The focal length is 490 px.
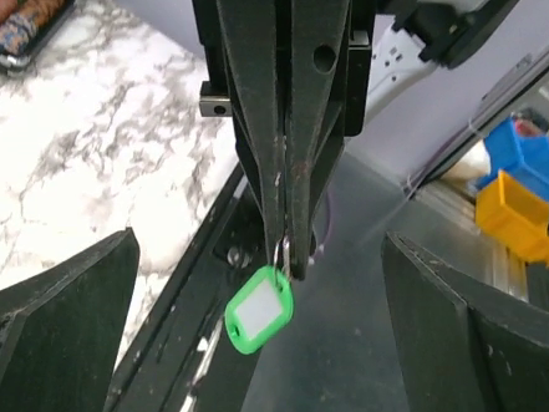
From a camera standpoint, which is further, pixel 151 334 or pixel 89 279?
pixel 151 334

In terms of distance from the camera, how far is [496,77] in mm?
775

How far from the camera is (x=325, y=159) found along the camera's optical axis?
0.216 meters

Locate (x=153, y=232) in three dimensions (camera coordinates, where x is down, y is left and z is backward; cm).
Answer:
(3.3, 15.5, -62.8)

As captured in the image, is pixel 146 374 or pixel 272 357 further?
pixel 272 357

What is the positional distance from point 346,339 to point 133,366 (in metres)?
0.292

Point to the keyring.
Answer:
(259, 310)

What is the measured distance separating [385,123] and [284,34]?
75.2 cm

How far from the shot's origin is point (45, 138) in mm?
627

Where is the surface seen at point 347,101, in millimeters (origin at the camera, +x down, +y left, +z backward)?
(-47, -33, -215)

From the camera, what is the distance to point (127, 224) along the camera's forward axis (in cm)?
61.7

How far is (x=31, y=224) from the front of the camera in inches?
21.87

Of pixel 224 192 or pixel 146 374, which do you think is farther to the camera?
pixel 224 192

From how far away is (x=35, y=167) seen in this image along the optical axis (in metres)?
0.597

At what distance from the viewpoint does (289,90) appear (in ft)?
0.584

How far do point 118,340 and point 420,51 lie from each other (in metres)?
0.473

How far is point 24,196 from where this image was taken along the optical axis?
1.871ft

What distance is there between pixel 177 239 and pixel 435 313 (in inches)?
22.11
